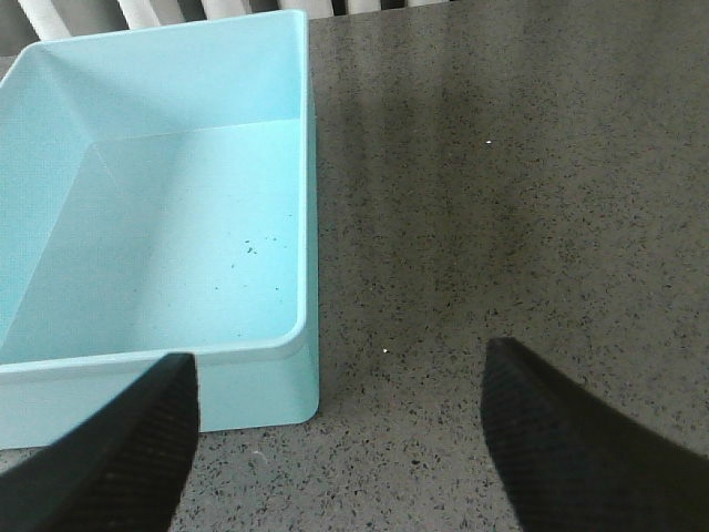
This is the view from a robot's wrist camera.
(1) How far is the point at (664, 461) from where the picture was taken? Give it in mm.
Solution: 71 millimeters.
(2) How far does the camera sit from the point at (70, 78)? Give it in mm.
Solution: Approximately 485 millimeters.
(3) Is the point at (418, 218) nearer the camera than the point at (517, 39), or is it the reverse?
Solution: The point at (418, 218), by the look of it.
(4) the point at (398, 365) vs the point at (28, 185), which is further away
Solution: the point at (28, 185)
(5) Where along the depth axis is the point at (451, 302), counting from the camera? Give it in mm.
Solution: The point at (451, 302) sits about 362 millimeters away.
